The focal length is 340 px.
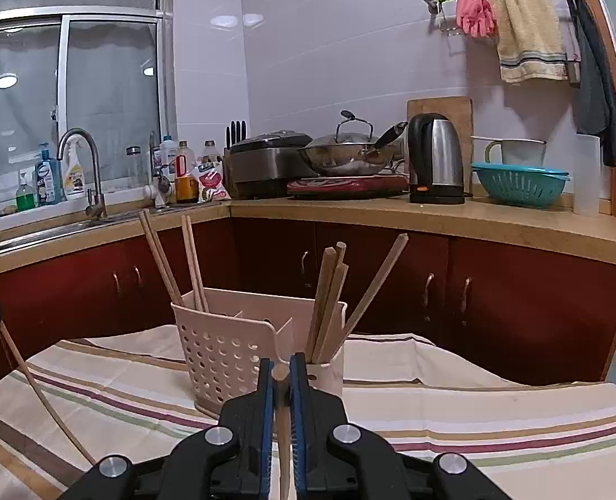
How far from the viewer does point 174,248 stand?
970 mm

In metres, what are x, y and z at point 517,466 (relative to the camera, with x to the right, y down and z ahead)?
(0.226, 0.214, 0.251)

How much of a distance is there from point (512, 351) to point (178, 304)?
61.1cm

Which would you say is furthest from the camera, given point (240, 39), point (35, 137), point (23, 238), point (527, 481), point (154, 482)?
point (240, 39)

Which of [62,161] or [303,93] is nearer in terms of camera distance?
[62,161]

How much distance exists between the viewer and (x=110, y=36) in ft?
4.349

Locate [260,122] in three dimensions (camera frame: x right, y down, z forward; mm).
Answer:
(-248, -697, 1760)

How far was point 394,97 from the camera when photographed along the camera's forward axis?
1.228 metres

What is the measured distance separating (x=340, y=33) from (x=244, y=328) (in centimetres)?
146.0

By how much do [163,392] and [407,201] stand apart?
758 millimetres

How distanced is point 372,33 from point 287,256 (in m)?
1.019

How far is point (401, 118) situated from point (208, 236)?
0.844 metres

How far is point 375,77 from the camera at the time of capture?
1255mm

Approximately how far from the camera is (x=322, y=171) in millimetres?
1079

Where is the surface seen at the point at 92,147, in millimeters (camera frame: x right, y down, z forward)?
(-819, -421, 1094)

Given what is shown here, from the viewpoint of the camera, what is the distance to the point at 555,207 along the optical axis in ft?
2.636

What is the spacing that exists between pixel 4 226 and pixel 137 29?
125.1 cm

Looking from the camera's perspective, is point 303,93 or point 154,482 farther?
point 303,93

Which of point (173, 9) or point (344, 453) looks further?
point (173, 9)

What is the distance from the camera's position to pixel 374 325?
2.616ft

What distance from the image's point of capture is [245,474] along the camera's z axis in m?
0.065

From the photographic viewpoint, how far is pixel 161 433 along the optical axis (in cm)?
33.5

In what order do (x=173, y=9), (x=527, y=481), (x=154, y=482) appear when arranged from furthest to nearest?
(x=173, y=9)
(x=527, y=481)
(x=154, y=482)
